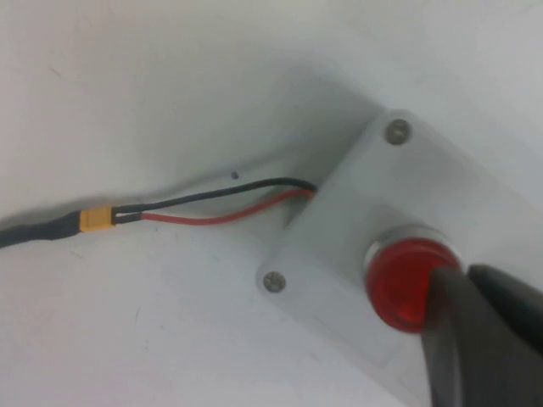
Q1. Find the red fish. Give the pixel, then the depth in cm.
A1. red fish not visible

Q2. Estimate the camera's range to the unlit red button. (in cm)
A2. 14 cm

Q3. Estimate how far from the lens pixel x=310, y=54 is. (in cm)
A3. 22 cm

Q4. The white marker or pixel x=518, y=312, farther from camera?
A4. can't see any white marker

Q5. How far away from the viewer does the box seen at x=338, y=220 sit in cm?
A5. 16 cm

